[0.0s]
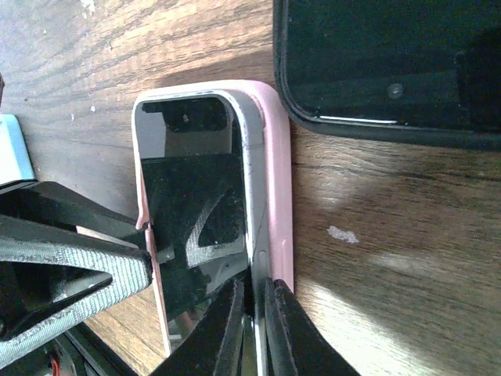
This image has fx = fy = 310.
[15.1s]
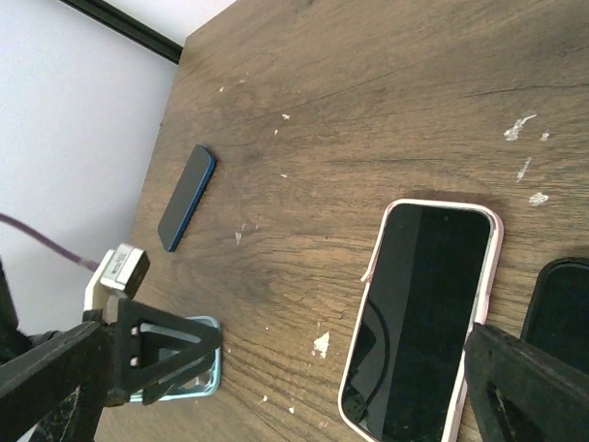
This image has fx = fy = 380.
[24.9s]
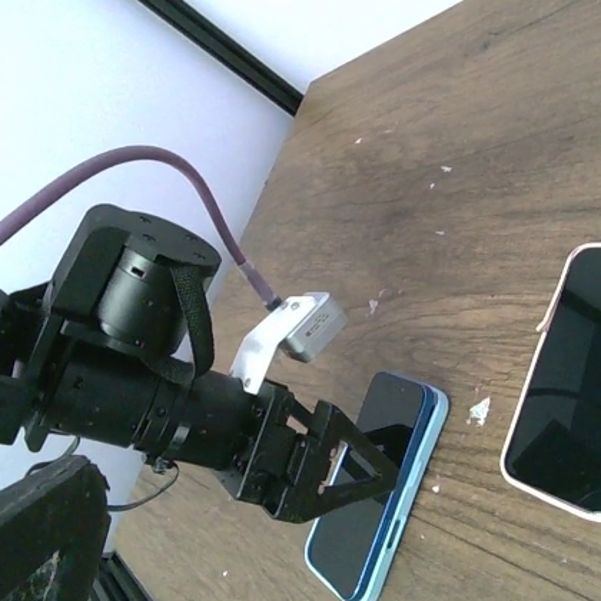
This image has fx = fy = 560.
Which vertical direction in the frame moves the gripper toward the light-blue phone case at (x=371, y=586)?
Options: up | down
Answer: down
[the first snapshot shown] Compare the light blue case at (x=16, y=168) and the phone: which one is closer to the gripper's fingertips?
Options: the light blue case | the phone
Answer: the phone
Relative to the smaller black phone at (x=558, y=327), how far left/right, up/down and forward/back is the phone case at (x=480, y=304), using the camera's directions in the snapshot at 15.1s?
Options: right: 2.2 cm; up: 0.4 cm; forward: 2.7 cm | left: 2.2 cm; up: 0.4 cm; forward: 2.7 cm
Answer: left: 2.2 cm; up: 0.4 cm; forward: 2.7 cm
